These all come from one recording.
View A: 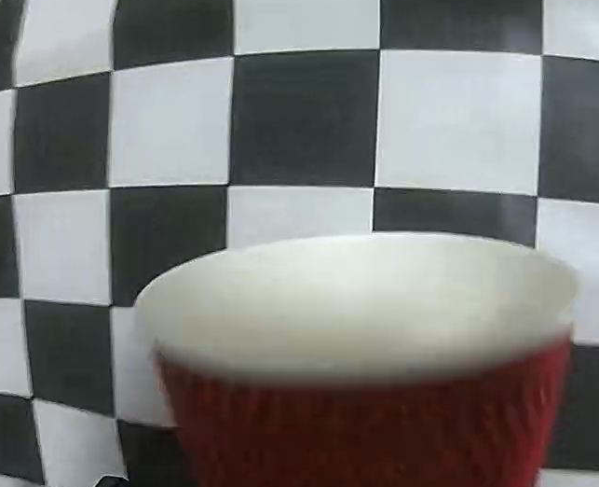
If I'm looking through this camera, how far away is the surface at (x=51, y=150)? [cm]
The camera's distance to the surface at (x=51, y=150) comes out to 19.6 cm.
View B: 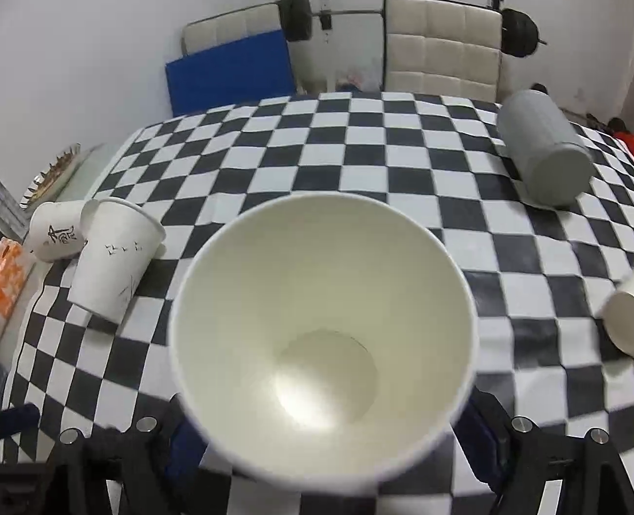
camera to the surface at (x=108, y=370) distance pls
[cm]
The camera sees the surface at (x=108, y=370) at a depth of 19.7 cm.
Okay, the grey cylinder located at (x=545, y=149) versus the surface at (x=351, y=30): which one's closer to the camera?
Of the grey cylinder located at (x=545, y=149) and the surface at (x=351, y=30), the shallower in depth is the grey cylinder located at (x=545, y=149).
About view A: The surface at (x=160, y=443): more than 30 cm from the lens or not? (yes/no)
No.
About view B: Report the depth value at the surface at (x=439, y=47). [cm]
The depth at the surface at (x=439, y=47) is 78.0 cm.
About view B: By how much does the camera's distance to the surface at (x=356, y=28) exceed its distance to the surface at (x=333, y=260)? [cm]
The front-to-back separation from the surface at (x=333, y=260) back to the surface at (x=356, y=28) is 147.5 cm.
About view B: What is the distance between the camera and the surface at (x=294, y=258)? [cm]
The surface at (x=294, y=258) has a depth from the camera of 11.0 cm.
